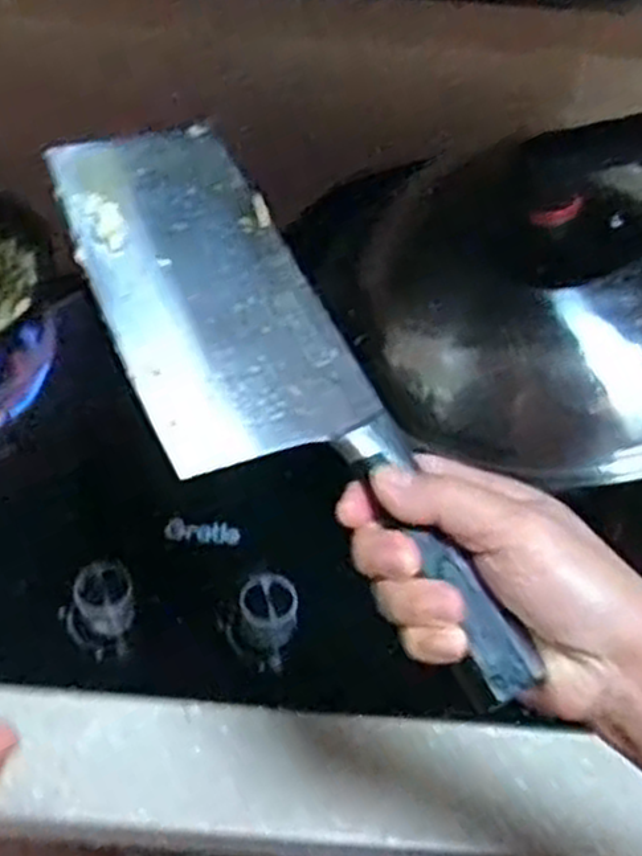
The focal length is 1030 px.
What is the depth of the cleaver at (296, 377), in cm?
42.7
